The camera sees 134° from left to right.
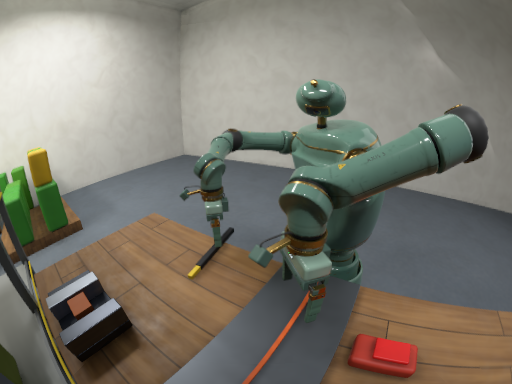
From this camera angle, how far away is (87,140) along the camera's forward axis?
11.581ft

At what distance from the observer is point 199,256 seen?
632 mm

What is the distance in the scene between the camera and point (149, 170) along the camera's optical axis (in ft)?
14.983

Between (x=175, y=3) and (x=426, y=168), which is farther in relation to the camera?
(x=175, y=3)

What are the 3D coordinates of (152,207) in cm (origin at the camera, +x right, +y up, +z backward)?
(-142.2, -21.3, -278.3)

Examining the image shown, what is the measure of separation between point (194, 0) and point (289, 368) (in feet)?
21.413

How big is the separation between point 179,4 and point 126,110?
10.455 feet

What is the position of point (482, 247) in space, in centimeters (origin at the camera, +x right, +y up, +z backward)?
(270.7, -66.3, -155.2)

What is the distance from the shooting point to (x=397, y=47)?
261.5cm

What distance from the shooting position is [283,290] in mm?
488

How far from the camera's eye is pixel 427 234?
78.22 inches

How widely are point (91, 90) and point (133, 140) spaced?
5.259 feet

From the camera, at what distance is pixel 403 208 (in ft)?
8.664

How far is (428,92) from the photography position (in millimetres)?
2617

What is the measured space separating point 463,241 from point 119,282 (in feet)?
10.291

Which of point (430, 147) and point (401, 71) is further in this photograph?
point (401, 71)

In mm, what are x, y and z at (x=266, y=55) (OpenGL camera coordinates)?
(215, 2798, -3899)

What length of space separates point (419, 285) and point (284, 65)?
4157 mm

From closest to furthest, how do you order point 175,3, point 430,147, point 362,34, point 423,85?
1. point 430,147
2. point 423,85
3. point 362,34
4. point 175,3

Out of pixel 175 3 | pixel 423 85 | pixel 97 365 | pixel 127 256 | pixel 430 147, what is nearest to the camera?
pixel 430 147

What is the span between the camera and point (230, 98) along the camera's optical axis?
468.3 cm

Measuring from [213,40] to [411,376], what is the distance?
589.7 centimetres

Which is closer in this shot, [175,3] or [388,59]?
[388,59]
